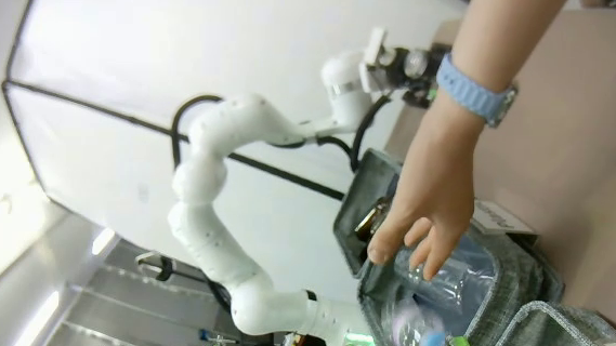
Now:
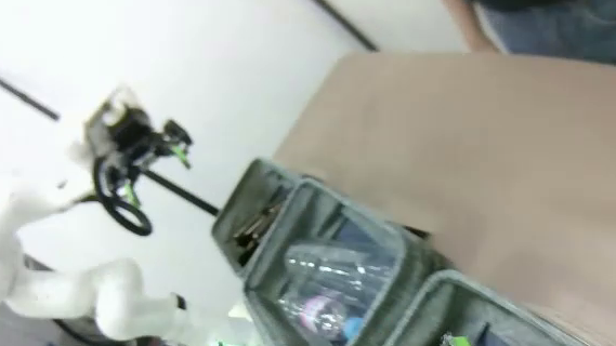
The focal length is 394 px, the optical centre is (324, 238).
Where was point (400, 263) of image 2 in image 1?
[493, 287]
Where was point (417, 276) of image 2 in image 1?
[514, 297]
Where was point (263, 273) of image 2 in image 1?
[376, 277]
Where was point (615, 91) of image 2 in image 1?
out of view
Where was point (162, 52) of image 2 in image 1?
[260, 51]
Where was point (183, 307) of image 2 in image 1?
[315, 300]
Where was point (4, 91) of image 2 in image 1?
[113, 116]
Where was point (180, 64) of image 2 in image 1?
[280, 59]
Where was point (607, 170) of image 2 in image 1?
out of view
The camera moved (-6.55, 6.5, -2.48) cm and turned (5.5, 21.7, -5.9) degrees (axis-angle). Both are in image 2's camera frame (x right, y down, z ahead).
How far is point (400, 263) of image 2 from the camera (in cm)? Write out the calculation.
Match in image 1: (493, 287)
Lens distortion: too large to triangulate
Depth by eye ≈ 40.4 cm
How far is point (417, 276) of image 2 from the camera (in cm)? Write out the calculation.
Match in image 1: (514, 297)
Lens distortion: too large to triangulate
Depth by eye ≈ 41.8 cm
